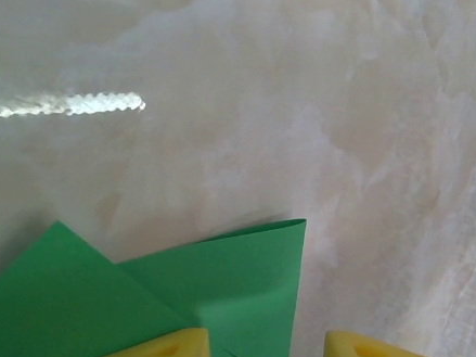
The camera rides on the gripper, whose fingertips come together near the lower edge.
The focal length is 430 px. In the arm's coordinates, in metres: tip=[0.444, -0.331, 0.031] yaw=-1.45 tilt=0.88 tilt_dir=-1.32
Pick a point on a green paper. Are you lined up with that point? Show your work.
Green paper: at (232, 282)
Going straight down, the gripper lands at: (240, 334)
Offset right in the image ≈ -0.001 m
Offset up in the image ≈ 0.014 m
Image right, in the arm's axes = (cos(yaw), sin(yaw)) = (cos(-1.45), sin(-1.45)) = (0.121, -0.993)
Image up, in the arm's axes = (-sin(yaw), cos(yaw)) = (0.993, 0.121)
Move = offset right * image right + offset up * image up = -0.001 * (0.121, -0.993) + 0.014 * (0.993, 0.121) = (0.014, 0.003) m
Target = tip + move = (0.444, -0.331) + (0.014, 0.003) = (0.458, -0.328) m
Length of the move = sqrt(0.014^2 + 0.003^2) = 0.014 m
Lined up (within 0.02 m)? 0.014 < 0.02, so yes
